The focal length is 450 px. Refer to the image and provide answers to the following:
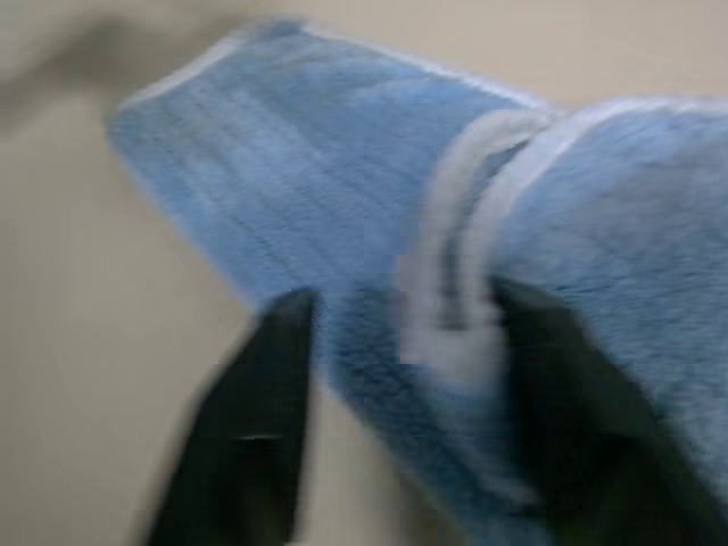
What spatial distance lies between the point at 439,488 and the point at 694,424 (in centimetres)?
4.6

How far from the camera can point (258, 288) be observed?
13.4 centimetres

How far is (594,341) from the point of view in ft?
0.232

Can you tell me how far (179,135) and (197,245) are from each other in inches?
2.62

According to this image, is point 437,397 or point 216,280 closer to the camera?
point 437,397

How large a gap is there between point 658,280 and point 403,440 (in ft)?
0.204

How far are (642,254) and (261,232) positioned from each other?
0.352 ft

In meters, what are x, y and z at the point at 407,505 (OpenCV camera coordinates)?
(0.009, 0.046, 0.088)

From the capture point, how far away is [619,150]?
10.7 cm

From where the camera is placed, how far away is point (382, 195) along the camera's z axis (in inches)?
5.22

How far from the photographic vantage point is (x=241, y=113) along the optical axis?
7.58 inches

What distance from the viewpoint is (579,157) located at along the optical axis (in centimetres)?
11.0

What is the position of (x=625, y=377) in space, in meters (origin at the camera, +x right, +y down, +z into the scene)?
(0.039, 0.016, 0.066)

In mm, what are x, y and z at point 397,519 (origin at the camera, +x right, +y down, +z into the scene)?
(7, 49, 87)

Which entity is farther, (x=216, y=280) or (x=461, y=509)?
(x=216, y=280)

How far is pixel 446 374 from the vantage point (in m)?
0.089

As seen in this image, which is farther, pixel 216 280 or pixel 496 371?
pixel 216 280

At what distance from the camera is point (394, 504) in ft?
0.291

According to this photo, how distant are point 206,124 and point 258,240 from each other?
80 mm

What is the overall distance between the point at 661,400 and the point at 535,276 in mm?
33

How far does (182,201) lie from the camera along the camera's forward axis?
17.0cm
